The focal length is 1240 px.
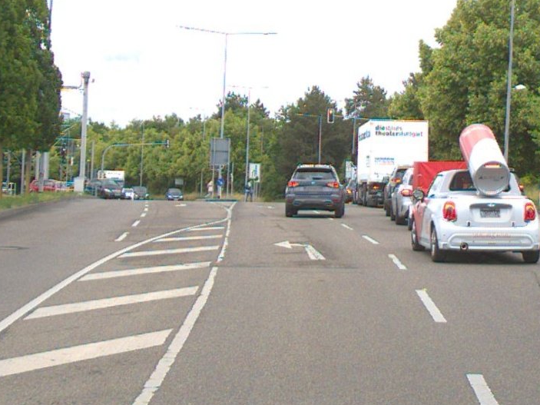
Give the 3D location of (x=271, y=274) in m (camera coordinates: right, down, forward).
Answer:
(0.02, 0.91, 16.50)

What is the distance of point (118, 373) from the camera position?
884cm

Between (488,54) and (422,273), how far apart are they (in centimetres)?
4685

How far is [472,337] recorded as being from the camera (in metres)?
10.8

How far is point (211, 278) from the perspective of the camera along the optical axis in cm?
1569

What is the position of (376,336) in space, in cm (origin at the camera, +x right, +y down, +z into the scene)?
(93, 111, 1087)

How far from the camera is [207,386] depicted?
27.5ft

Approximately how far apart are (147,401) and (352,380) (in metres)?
1.53

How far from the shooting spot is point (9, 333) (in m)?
10.8

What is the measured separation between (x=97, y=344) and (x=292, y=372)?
6.23ft

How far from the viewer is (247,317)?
11920mm

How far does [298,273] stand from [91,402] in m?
8.86

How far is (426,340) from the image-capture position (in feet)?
34.6

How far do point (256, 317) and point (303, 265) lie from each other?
588cm

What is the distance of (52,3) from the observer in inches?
2266

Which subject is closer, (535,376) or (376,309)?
(535,376)

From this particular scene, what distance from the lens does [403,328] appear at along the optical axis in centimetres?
1124

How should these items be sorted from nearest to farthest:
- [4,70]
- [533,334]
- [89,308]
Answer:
[533,334] < [89,308] < [4,70]

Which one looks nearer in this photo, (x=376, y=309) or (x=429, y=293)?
(x=376, y=309)

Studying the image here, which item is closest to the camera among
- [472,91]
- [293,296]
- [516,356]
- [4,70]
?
[516,356]

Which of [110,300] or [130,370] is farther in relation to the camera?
[110,300]

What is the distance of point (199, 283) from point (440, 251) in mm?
5506

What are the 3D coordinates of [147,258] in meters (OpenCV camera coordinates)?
(-1.83, 0.80, 18.89)
